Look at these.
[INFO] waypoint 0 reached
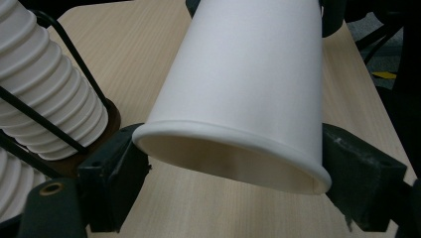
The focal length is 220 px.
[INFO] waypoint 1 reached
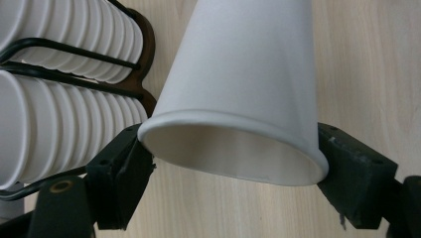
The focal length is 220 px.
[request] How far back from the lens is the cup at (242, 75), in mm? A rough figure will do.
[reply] Approx. 59 mm.
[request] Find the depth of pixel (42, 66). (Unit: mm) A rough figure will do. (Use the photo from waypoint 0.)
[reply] Approx. 173 mm.
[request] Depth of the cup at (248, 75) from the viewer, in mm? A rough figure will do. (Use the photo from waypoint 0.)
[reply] Approx. 62 mm.
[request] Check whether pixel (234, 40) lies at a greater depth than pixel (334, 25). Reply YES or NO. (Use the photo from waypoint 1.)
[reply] NO.
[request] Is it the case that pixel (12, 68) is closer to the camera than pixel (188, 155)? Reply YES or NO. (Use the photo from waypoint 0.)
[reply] NO.
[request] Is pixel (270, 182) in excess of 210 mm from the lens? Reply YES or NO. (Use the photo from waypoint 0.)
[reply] NO.
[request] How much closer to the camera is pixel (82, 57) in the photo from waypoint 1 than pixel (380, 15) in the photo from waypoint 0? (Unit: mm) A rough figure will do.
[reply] 130 mm.
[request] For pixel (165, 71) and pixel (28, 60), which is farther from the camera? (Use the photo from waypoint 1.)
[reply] Pixel (165, 71).
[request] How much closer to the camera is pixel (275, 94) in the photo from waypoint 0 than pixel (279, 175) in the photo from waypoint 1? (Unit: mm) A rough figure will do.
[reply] 36 mm.
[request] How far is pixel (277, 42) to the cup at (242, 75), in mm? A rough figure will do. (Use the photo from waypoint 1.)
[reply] Approx. 17 mm.
